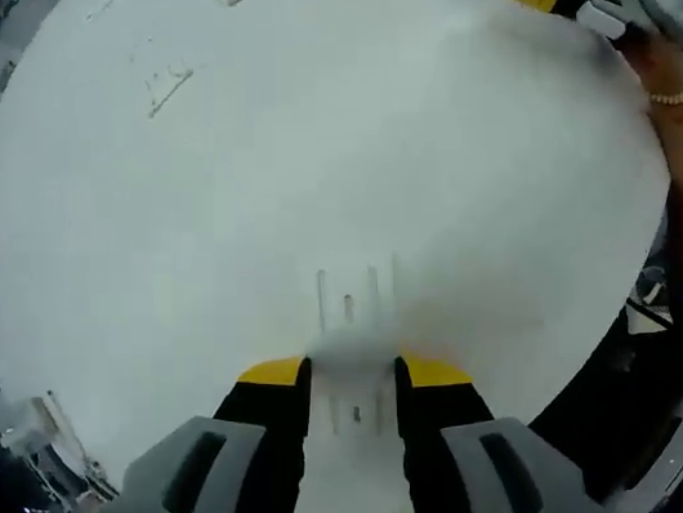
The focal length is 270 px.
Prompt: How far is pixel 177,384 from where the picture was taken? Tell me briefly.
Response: From where the picture was taken, pixel 177,384 is about 13.4 centimeters away.

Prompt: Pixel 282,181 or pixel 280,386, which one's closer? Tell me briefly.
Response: In the comparison between pixel 280,386 and pixel 282,181, the closer to the camera is pixel 280,386.

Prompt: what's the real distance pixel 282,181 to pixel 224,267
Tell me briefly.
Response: Between pixel 282,181 and pixel 224,267, the distance is 5.1 centimeters.

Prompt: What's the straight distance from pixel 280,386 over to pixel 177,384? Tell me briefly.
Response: A straight line from pixel 280,386 to pixel 177,384 would be 9.8 centimeters long.

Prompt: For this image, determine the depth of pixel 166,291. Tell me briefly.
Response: Pixel 166,291 sits 12.8 centimeters from the camera.

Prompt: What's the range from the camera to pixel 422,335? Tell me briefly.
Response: Relative to the camera, pixel 422,335 sits at a depth of 12.4 centimeters.

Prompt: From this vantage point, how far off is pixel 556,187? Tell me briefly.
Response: The depth of pixel 556,187 is 11.3 centimeters.

